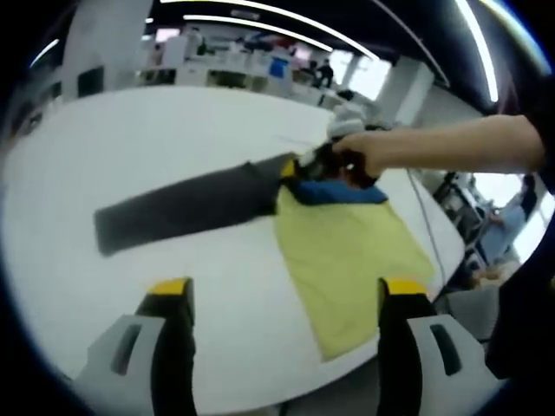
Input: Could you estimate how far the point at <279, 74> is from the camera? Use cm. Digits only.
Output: 191.4
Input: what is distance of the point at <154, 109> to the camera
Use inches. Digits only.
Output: 18.5
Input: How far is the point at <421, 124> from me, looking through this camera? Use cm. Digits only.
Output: 368.5
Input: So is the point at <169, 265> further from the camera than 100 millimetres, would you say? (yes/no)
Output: yes
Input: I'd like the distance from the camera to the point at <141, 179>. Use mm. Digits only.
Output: 261
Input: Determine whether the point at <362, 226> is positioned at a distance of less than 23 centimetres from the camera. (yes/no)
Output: no
